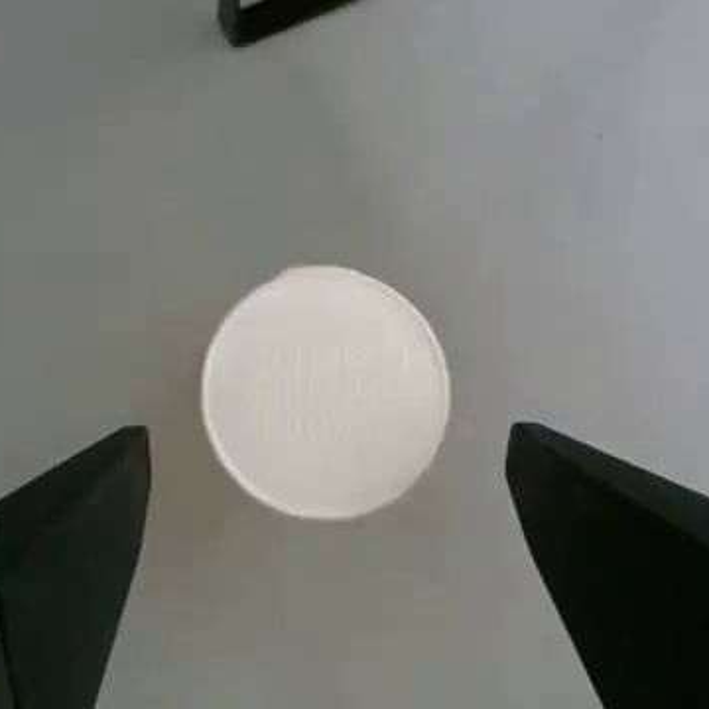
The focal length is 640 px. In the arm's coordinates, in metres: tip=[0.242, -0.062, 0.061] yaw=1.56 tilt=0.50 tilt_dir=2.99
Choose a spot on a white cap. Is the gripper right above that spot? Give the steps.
White cap: pixel (323, 396)
Going straight down, the gripper lands at: (345, 458)
Error right in the picture ≈ -0.005 m
Error up in the picture ≈ 0.010 m
Picture right, in the arm's axes = (cos(yaw), sin(yaw)) = (cos(1.56), sin(1.56)) = (0.011, 1.000)
Picture up, in the arm's axes = (-sin(yaw), cos(yaw)) = (-1.000, 0.011)
Move = error right × picture right + error up × picture up = -0.005 × (0.011, 1.000) + 0.010 × (-1.000, 0.011) = (-0.010, -0.005) m
New position = tip + move = (0.242, -0.062) + (-0.010, -0.005) = (0.232, -0.067) m
Length of the move = √((-0.010)² + (-0.005)²) = 0.011 m
Lined up (within 0.02 m)? 0.011 < 0.02, so yes
